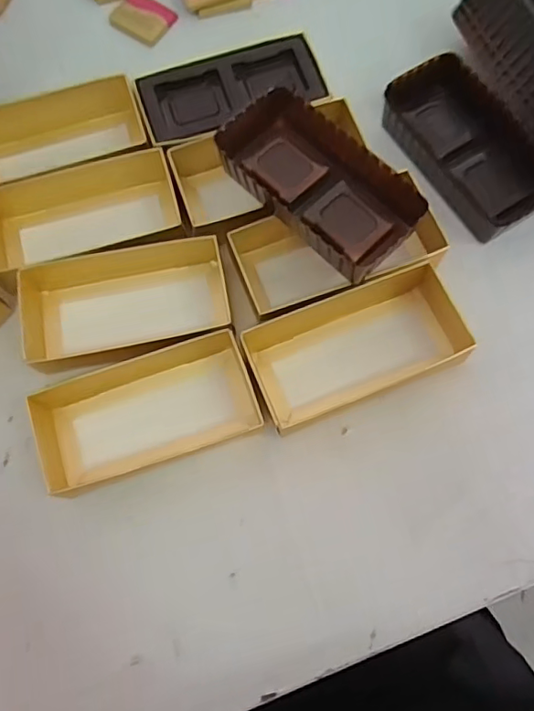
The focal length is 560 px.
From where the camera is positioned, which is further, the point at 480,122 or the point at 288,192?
the point at 480,122

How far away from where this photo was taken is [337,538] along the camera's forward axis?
0.993ft

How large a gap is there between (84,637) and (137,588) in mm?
34

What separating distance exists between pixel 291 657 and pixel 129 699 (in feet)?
0.27

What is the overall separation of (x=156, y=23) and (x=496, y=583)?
1.363ft

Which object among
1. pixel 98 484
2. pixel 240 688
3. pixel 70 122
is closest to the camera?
pixel 240 688

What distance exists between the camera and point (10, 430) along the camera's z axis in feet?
1.05

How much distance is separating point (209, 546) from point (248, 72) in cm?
28.8

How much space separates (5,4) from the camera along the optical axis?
0.40 metres

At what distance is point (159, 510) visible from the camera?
0.31m

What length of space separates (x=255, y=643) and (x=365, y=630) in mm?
57

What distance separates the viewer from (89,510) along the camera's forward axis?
12.26 inches

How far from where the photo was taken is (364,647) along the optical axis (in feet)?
0.94

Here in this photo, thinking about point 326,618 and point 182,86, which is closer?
point 326,618

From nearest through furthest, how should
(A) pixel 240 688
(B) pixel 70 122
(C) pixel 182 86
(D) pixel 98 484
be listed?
(A) pixel 240 688 < (D) pixel 98 484 < (C) pixel 182 86 < (B) pixel 70 122

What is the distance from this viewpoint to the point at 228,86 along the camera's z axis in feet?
1.15

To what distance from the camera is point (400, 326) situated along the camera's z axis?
1.089 ft

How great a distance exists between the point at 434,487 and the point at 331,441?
0.201 ft

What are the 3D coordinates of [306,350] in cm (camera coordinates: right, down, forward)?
(2.4, -0.3, 33.4)

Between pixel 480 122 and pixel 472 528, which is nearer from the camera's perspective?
pixel 472 528

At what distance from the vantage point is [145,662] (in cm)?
28.6

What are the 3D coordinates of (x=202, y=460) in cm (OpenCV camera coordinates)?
(-3.6, 5.9, 31.6)

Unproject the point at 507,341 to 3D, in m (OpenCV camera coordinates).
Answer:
(0.142, -0.008, 0.333)
